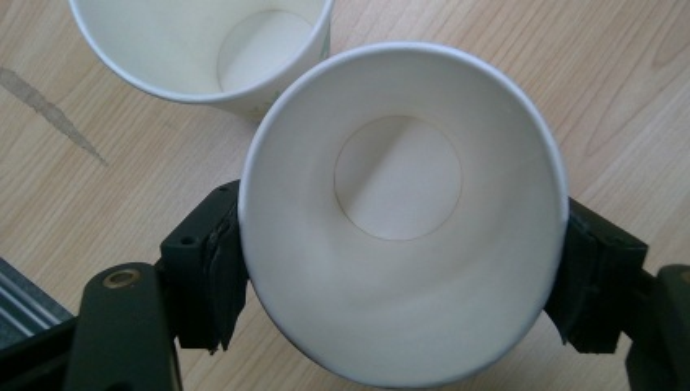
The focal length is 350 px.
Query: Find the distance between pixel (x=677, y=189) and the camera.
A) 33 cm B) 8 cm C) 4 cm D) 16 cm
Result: D
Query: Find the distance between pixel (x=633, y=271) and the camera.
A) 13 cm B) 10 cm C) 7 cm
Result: C
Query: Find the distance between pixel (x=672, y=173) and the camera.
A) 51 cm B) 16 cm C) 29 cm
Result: B
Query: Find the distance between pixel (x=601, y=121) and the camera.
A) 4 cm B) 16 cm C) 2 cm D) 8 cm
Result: B
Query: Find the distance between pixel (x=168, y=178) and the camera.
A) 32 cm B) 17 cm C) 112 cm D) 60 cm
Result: B
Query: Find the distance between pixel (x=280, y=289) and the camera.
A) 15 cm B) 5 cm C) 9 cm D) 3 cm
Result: C
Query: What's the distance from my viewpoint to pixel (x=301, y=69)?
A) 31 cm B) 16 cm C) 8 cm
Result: C
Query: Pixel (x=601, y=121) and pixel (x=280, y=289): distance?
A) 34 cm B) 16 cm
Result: B
